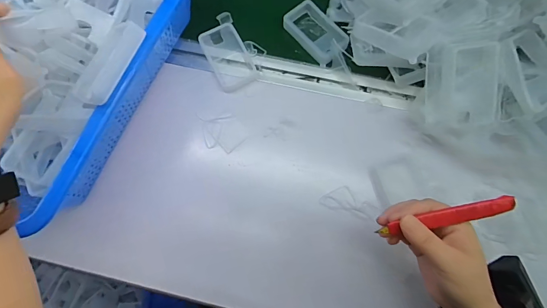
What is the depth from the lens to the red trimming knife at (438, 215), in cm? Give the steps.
Opposite edges: (375, 233), (515, 201)
Physical span parallel to the image plane ≈ 13.0 cm
Span in the image = √((515 - 375)² + (233 - 201)²) = 144 px
Focal length ≈ 340 px
Distance from the camera = focal length × physical span / span in the image = 340 × 13.0 / 144 = 30.7 cm
